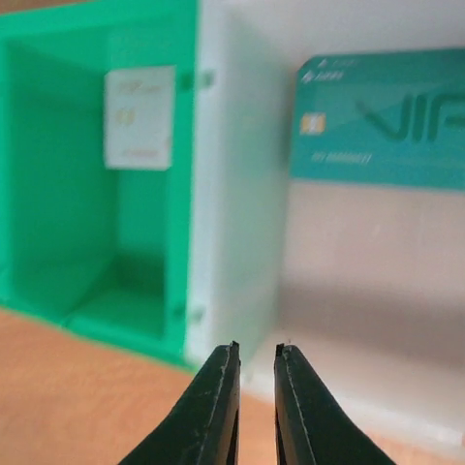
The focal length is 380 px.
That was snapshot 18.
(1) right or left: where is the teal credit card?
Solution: right
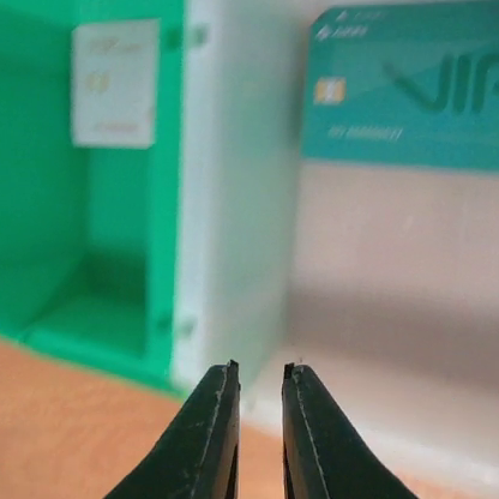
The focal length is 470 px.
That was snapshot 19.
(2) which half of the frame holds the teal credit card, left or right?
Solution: right
